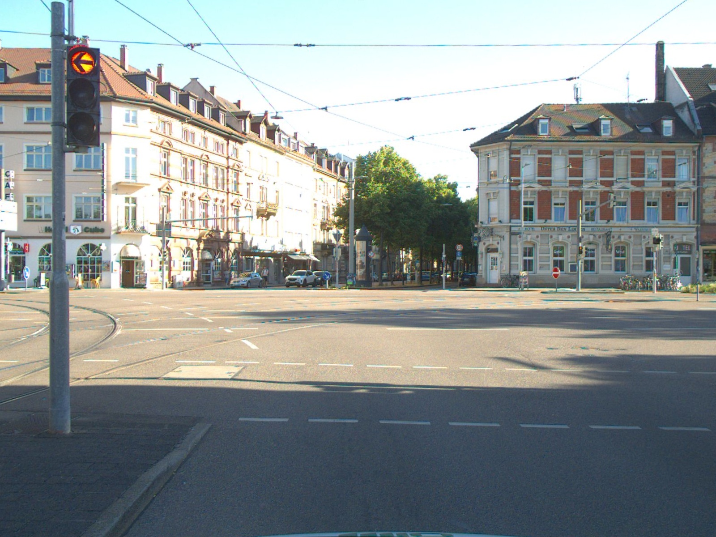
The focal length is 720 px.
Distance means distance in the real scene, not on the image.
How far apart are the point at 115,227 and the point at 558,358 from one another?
166 feet

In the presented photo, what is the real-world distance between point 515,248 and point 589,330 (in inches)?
1634

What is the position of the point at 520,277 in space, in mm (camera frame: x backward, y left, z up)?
(-53245, -11967, -620)

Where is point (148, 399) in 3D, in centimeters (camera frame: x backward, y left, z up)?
(-766, 222, -132)

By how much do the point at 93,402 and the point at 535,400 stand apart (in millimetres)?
4881

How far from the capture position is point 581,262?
190 ft

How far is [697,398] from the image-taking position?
8.70 meters

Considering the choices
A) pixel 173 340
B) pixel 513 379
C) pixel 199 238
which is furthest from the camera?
pixel 199 238

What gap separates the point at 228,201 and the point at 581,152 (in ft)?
114

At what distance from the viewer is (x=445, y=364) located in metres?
11.1

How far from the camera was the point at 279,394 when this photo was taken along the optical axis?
8291 millimetres

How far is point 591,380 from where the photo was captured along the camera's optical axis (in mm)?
9881

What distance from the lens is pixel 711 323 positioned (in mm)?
18901

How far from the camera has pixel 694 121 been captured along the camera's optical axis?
58.6 meters

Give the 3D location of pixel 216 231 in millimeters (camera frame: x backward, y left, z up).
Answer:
(-70933, 13894, 3452)

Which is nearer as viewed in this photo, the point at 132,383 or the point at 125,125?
the point at 132,383

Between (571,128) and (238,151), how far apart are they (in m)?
34.1

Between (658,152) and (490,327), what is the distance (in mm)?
46951

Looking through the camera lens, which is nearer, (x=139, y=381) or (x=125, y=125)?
(x=139, y=381)

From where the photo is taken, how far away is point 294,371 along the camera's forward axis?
9948 mm

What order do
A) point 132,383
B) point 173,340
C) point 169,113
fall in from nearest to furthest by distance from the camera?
point 132,383 → point 173,340 → point 169,113

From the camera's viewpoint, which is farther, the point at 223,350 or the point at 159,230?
the point at 159,230

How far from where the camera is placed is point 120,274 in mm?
57387
